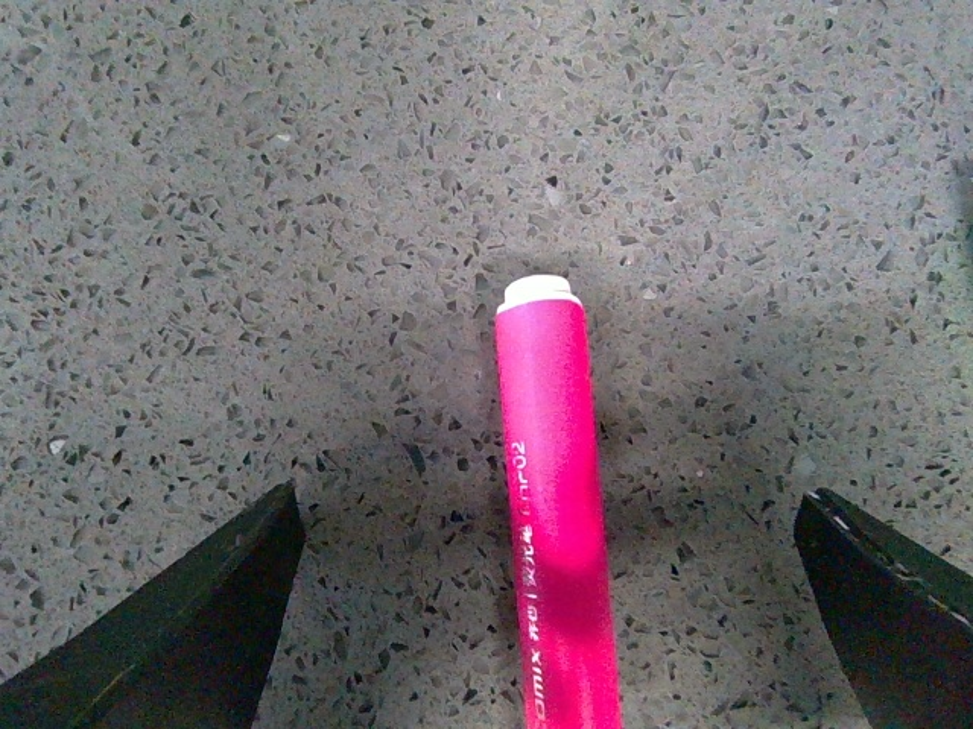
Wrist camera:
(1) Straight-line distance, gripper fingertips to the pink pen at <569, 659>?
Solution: around 0.023 m
